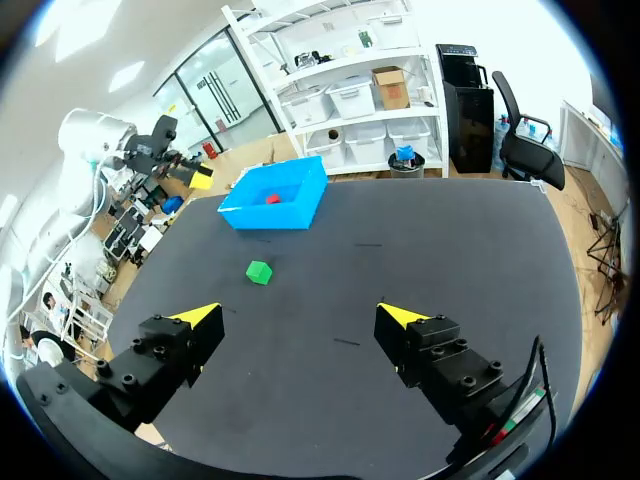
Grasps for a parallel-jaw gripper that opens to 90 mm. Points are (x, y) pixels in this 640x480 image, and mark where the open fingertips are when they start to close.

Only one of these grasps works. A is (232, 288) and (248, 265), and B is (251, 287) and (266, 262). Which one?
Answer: B

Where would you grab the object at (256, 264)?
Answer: [[253, 289], [269, 262]]

